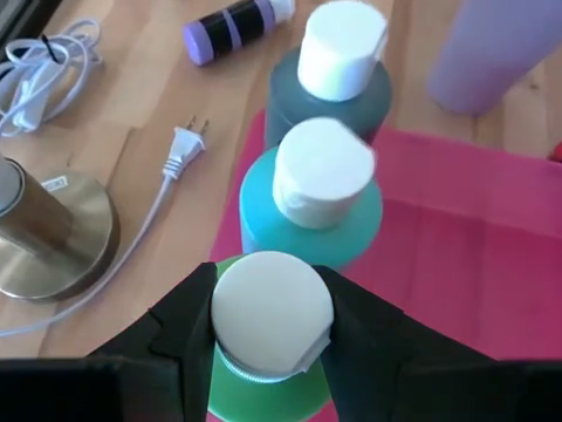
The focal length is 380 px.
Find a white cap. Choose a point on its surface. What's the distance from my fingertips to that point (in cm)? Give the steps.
Where the fingertips would meet: at (264, 281), depth ≈ 11.0 cm
White cap: at (344, 41), depth ≈ 12.3 cm
Ahead = object depth - fingertip depth = 12.3 - 11.0 = 1.3 cm
Right of the fingertips ≈ 2.8 cm
Down from the fingertips ≈ -7.5 cm
Straight-line distance = √(ahead² + right² + down²) = √(1.3² + 2.8² + (-7.5)²) = 8.1 cm
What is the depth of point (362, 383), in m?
0.072
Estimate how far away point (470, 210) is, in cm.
26.2
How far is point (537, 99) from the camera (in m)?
0.303
